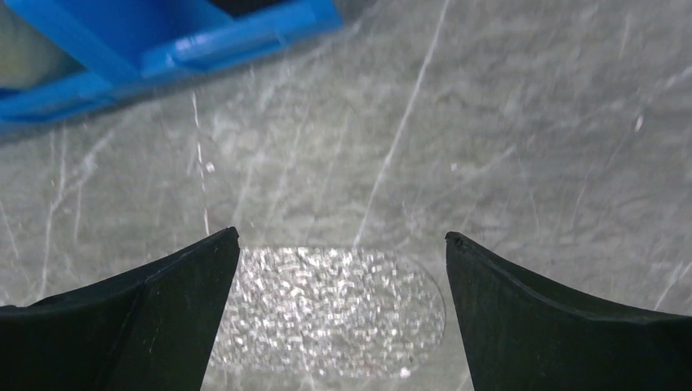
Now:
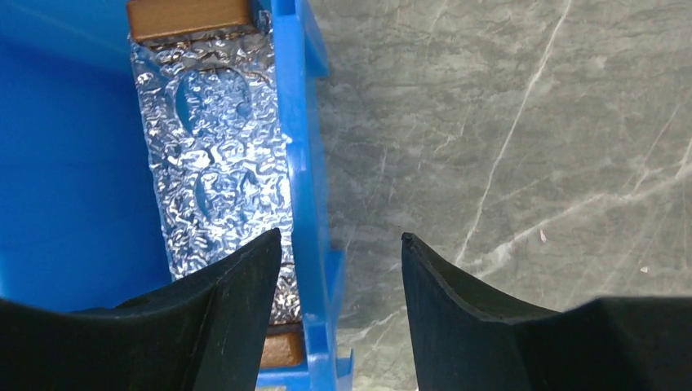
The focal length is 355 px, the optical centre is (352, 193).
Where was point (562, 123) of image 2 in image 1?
out of view
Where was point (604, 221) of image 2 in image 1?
out of view
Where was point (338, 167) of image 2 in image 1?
out of view
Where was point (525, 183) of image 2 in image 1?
out of view
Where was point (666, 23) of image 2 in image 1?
out of view
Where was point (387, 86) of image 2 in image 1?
out of view
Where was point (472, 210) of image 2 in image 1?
out of view
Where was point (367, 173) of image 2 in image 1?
out of view
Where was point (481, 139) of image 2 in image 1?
out of view
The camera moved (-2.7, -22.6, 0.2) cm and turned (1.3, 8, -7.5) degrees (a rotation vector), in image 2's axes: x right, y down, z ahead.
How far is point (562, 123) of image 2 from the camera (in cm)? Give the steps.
In image 1: out of view, so can't triangulate
Depth: about 24.0 cm
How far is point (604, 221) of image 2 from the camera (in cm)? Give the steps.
In image 1: out of view, so can't triangulate
Depth: about 24.8 cm
